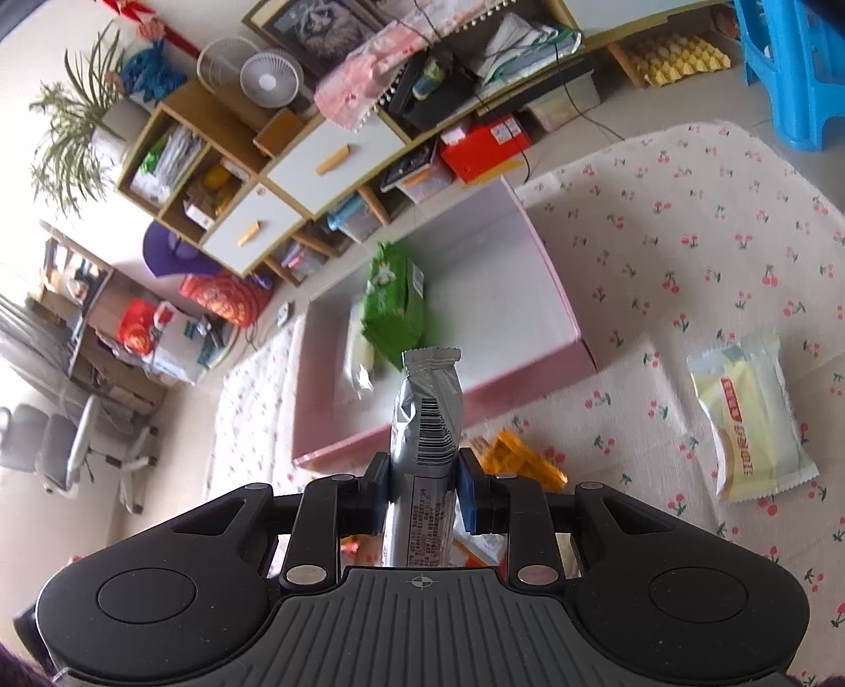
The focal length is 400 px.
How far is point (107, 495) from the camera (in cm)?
175.0
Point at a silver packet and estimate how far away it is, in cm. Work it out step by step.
Pixel: (429, 399)
Edge pixels: (390, 454), (455, 460)
Span in the image = sqrt((455 - 390)**2 + (460 - 454)**2) = 65 px
True span ~ 1.9 cm
Depth = focal length * true span / span in the image = 400 * 1.9 / 65 = 11.7 cm
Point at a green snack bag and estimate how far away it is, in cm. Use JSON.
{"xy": [394, 306], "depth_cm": 31.7}
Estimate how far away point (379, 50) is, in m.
0.725
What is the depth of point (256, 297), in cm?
147.4
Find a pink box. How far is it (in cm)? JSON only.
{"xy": [497, 302], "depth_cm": 31.9}
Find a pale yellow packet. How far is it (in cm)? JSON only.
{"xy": [740, 387], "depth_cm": 16.3}
